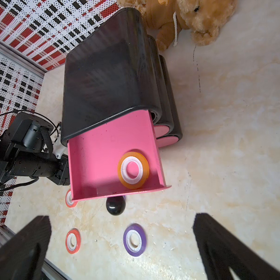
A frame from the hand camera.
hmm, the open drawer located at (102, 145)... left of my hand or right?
left
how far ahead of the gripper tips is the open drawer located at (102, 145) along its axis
7.9 inches
